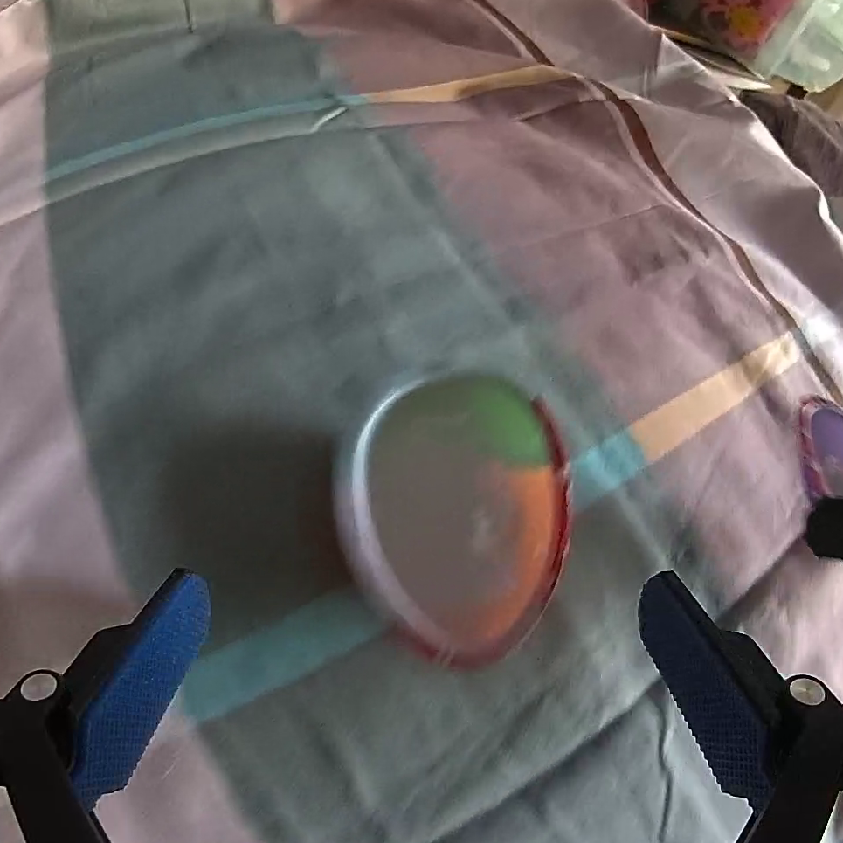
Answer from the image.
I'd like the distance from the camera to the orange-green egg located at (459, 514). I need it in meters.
0.126 m
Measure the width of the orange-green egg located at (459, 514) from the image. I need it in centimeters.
5.8 cm
